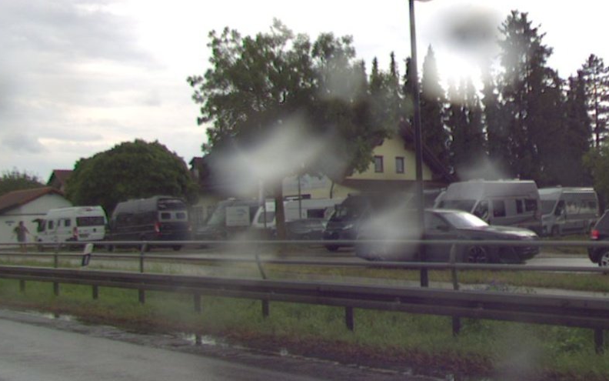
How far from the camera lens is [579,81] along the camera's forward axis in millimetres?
69011

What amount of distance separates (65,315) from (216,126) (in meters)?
19.7

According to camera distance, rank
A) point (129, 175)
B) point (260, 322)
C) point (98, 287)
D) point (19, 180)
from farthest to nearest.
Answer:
1. point (19, 180)
2. point (129, 175)
3. point (98, 287)
4. point (260, 322)

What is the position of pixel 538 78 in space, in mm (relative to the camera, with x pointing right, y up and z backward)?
(18512, 8731, -58934)

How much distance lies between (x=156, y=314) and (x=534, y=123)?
4869cm

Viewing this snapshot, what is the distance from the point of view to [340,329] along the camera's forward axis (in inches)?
414

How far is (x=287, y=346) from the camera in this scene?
10.1m

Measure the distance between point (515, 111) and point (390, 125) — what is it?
28.1 m

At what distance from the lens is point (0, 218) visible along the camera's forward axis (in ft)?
215

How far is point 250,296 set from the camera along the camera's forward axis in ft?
39.1

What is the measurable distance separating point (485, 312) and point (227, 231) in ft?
129

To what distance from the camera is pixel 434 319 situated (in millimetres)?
10265

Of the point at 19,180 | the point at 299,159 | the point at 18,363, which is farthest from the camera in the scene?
the point at 19,180

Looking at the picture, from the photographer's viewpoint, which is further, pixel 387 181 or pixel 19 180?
pixel 19 180

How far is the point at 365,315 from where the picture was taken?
11.7 meters

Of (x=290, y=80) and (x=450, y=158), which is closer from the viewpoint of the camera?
(x=290, y=80)

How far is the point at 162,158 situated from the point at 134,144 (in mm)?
2150

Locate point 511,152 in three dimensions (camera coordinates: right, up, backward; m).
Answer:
(17.43, 3.16, -62.94)

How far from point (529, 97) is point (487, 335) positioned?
165 ft

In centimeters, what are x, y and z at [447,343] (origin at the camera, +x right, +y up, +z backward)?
(170, -178, -897)

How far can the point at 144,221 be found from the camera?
42606 millimetres

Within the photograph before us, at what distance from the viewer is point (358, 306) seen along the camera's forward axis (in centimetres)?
993
